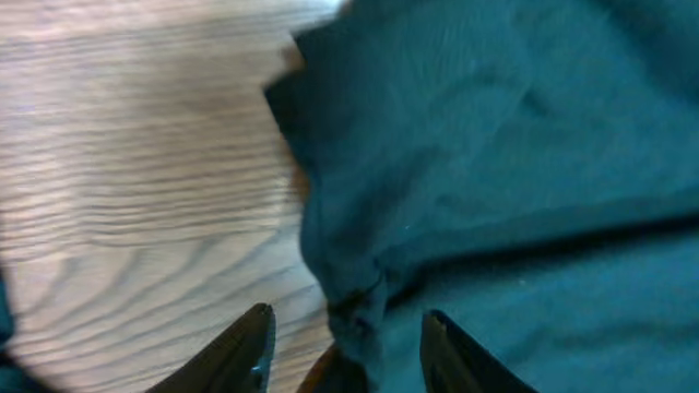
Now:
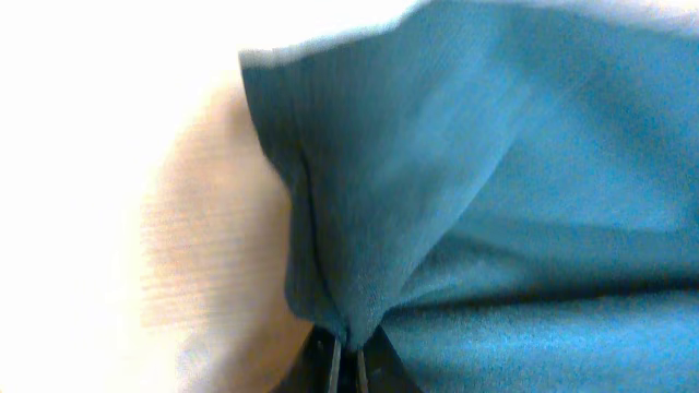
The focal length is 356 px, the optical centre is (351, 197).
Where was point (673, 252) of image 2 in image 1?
out of view
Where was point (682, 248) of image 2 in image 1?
out of view
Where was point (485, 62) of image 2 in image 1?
out of view
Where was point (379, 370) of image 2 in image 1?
on the gripper
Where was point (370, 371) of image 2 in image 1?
on the gripper
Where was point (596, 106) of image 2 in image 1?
out of view
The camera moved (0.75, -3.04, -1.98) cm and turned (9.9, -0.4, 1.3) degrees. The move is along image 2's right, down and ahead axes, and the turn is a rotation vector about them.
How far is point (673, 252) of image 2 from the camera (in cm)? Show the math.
Same point in image 1: out of view, so can't triangulate
Depth ≈ 17.9 cm
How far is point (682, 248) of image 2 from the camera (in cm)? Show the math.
Same point in image 1: out of view, so can't triangulate
Depth ≈ 17.7 cm
